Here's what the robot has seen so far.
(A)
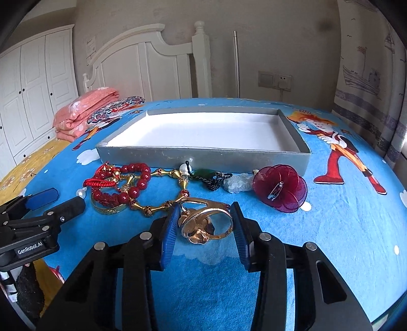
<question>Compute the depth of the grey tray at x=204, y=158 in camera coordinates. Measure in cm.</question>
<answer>~18 cm</answer>
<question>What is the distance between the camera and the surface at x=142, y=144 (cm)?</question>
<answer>~25 cm</answer>
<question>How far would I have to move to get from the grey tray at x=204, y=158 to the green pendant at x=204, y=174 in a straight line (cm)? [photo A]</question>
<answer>~2 cm</answer>
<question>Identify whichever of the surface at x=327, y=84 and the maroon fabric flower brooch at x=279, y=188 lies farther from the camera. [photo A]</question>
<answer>The surface at x=327, y=84</answer>
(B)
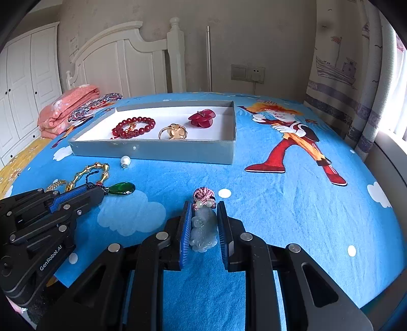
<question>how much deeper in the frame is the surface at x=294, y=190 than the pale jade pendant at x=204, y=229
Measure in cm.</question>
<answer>~5 cm</answer>
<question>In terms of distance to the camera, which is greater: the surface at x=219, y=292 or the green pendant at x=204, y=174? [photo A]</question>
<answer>The green pendant at x=204, y=174</answer>
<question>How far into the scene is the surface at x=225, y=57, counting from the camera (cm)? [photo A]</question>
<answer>~69 cm</answer>
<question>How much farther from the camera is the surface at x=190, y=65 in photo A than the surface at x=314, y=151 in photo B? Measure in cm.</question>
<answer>55 cm</answer>
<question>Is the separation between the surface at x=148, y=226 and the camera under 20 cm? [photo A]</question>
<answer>Yep</answer>
